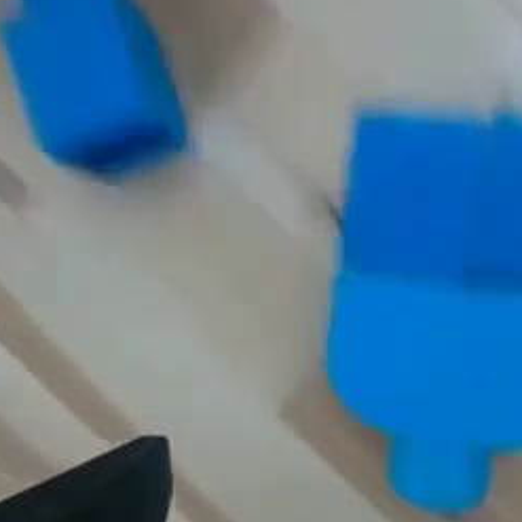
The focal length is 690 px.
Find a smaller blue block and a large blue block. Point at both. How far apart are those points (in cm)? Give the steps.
Smaller blue block: pixel (81, 43), depth ≈ 17.4 cm
Large blue block: pixel (480, 197), depth ≈ 15.8 cm
Offset in the image plane ≈ 10.8 cm
Depth offset = 17.4 − 15.8 = 1.6 cm
Straight-line distance = √(offset in the image plane² + depth offset²) = √(10.8² + 1.6²) = 10.9 cm
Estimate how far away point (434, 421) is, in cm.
16.6
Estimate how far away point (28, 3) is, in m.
0.175
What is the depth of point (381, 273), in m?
0.163
